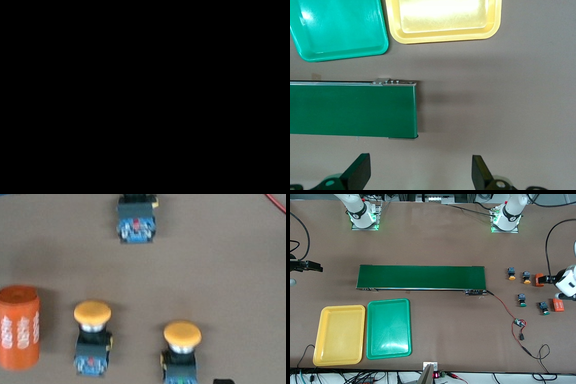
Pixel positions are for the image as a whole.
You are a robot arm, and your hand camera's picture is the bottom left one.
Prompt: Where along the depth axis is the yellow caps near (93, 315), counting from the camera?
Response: 41.4 cm.

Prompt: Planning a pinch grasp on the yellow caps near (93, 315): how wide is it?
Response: 4.0 cm.

